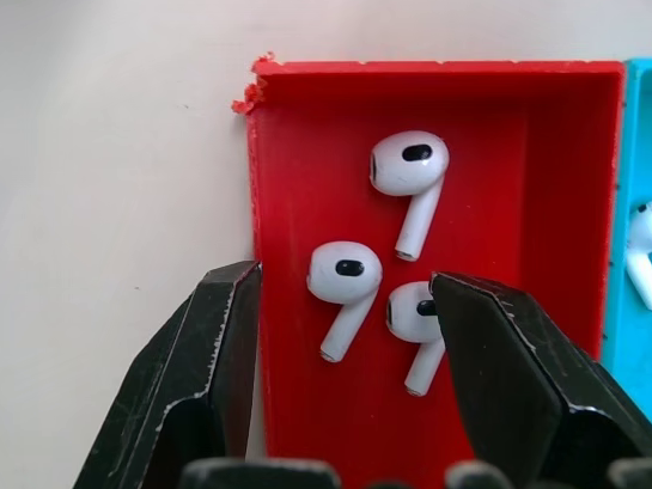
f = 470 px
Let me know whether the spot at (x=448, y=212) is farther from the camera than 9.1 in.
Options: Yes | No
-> No
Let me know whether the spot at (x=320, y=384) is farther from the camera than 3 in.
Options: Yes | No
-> Yes
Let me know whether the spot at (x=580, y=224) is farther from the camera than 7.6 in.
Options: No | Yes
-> No
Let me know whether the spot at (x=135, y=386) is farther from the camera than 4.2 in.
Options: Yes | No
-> No
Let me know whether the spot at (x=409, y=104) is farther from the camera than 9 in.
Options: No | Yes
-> No
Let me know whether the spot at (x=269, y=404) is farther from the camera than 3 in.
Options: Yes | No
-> Yes
